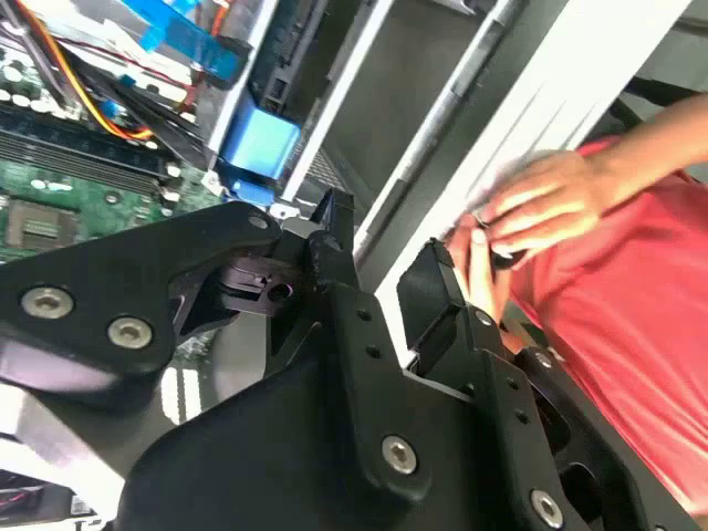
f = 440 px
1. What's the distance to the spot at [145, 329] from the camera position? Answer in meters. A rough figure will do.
0.07
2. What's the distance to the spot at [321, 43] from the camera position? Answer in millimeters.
178
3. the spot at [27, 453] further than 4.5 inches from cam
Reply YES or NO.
NO.
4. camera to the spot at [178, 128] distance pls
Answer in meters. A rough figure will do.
0.25
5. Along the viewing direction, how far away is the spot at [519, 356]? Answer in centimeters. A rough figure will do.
12
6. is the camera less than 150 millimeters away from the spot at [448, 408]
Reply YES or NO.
YES.
